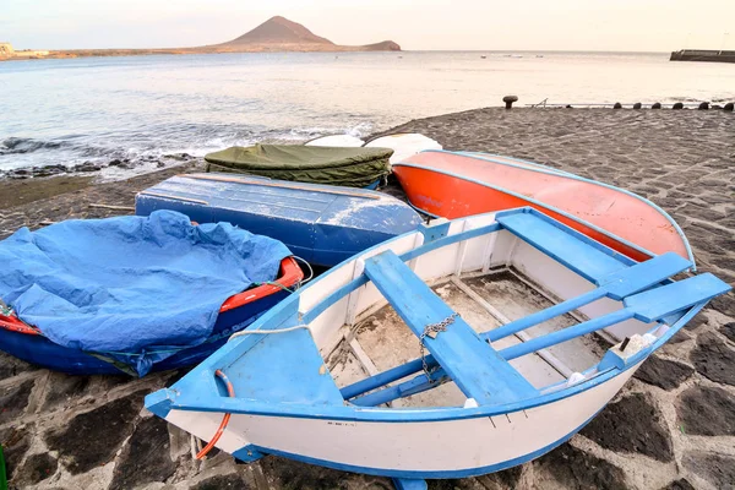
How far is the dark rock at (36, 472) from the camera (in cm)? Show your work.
Opposite edges: (9, 482), (56, 458)
Physical size: about 35.6 cm
Size in pixels = sqrt((56 - 9)^2 + (482 - 458)^2) = 53 px
Focal length: about 350 px
Distance = focal length * physical size / size in pixels = 350 * 35.6 / 53 = 235.1 cm
